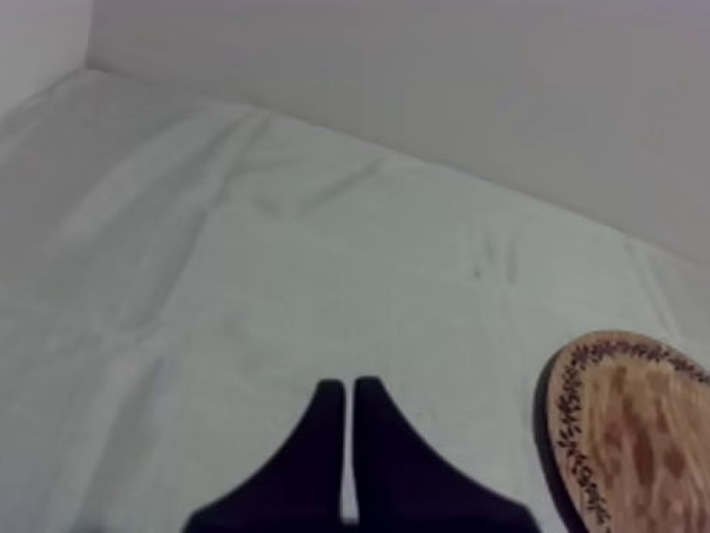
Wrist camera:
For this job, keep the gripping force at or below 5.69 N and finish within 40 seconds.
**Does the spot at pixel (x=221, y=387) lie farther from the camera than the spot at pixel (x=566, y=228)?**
no

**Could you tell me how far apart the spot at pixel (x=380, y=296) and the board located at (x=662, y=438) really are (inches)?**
10 in

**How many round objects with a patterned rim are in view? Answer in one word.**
One

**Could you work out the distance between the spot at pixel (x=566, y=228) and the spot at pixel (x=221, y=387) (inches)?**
18 in

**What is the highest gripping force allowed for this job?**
The highest gripping force allowed is 5.69 N.

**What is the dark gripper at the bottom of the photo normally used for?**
It is used for grasping and moving objects.

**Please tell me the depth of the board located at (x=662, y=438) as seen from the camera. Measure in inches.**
14 in

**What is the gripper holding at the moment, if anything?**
Nothing

